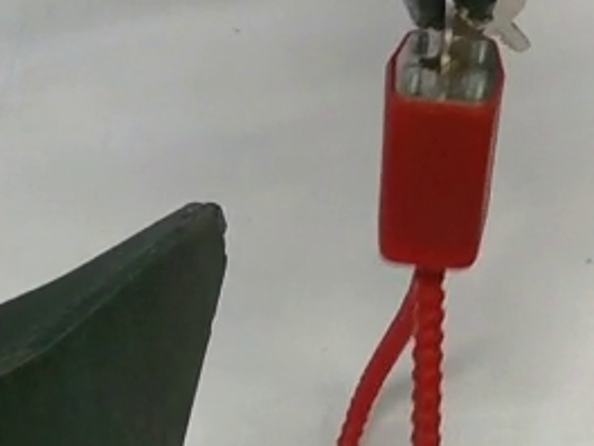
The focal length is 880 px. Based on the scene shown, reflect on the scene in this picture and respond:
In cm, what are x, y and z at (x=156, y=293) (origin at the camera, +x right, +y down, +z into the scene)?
(-1.8, 0.9, 12.5)

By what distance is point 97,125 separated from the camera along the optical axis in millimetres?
307

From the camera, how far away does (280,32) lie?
0.947ft

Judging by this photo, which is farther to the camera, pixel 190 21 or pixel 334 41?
pixel 190 21

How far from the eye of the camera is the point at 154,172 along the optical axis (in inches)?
11.37

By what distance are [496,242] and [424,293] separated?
86 millimetres

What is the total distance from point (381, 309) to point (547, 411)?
0.052 metres

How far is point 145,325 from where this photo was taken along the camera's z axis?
121 mm

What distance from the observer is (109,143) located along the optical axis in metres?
0.302

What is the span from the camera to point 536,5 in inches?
9.88

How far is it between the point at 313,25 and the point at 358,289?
3.65 inches

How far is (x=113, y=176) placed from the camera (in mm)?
295

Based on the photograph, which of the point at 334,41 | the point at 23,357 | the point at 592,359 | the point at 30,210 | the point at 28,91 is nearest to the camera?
the point at 23,357

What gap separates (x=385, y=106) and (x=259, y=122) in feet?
0.483

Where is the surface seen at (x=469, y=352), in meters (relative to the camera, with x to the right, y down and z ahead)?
(0.044, 0.033, 0.223)

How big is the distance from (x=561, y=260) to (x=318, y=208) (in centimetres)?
7.3

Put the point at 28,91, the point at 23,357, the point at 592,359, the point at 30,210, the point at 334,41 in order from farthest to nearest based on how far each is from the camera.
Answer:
the point at 28,91
the point at 30,210
the point at 334,41
the point at 592,359
the point at 23,357

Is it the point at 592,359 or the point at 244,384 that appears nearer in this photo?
the point at 592,359

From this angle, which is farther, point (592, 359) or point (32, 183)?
point (32, 183)

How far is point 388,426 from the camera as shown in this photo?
225 millimetres

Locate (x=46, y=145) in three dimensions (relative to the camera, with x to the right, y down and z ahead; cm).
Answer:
(-8.3, -2.7, 31.3)

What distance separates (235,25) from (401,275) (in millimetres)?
112

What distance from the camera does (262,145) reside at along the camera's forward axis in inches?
10.82
